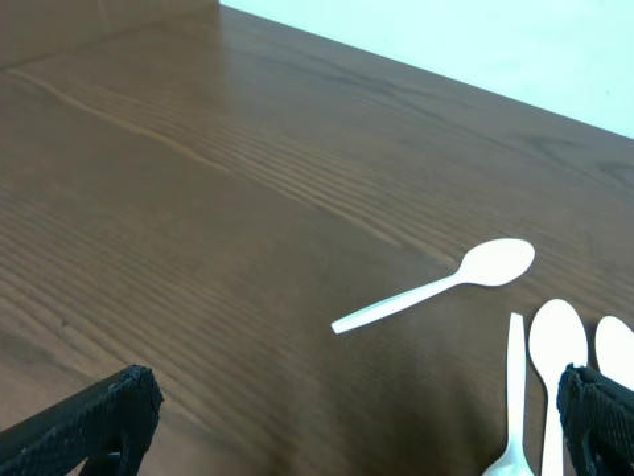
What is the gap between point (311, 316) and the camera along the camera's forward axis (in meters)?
0.280

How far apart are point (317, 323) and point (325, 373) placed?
0.035 metres

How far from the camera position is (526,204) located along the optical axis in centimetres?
38.4

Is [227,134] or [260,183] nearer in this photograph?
[260,183]

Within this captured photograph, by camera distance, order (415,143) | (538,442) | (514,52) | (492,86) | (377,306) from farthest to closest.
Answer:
1. (492,86)
2. (514,52)
3. (415,143)
4. (377,306)
5. (538,442)

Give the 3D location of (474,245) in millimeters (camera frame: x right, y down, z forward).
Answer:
(128, 6, 339)

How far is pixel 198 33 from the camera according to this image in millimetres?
600

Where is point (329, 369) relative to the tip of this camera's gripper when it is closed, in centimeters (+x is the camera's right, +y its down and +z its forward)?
(0.0, 4.4, 15.9)

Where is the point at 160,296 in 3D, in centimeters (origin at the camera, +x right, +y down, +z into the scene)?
(-9.9, 3.8, 28.3)

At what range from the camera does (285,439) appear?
0.224 meters

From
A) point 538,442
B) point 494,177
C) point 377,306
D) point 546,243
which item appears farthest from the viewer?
point 494,177

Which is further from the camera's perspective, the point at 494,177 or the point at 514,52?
the point at 514,52

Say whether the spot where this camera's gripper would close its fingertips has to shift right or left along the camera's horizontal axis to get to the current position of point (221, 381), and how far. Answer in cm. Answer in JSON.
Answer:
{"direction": "left", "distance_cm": 6.1}

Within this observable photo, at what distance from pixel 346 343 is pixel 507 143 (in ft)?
1.062

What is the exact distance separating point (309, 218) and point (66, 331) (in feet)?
0.584

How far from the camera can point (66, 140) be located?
39.7cm

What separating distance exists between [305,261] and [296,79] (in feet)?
0.972

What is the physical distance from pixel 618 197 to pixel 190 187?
1.340ft

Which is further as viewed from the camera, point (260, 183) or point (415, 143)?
point (415, 143)

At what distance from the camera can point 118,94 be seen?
1.518 feet

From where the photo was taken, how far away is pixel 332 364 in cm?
25.7

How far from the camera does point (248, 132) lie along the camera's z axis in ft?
1.417

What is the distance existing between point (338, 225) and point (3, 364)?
0.740ft

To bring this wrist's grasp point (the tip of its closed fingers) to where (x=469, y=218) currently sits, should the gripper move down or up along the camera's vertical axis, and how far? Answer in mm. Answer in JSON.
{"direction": "up", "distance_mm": 50}

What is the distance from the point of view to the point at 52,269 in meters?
0.293

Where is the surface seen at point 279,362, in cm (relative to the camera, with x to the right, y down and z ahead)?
(-2.2, 7.3, 25.5)

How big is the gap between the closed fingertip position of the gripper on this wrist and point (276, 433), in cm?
15.0
